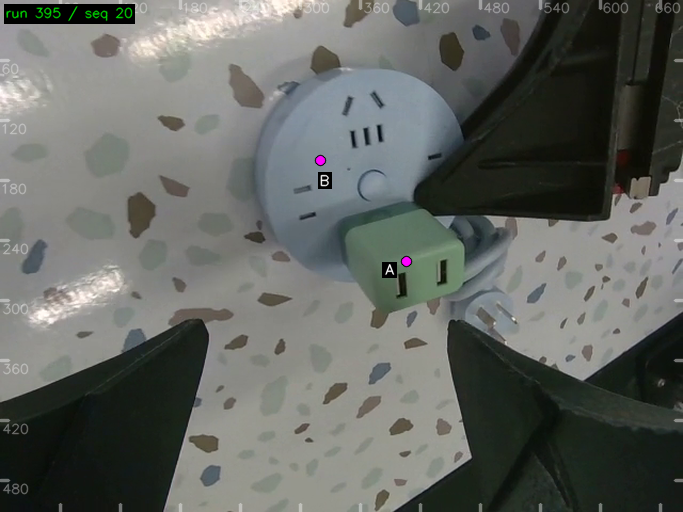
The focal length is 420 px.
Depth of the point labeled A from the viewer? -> 15.9 centimetres
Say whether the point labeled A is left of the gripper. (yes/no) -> no
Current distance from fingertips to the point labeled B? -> 7.3 centimetres
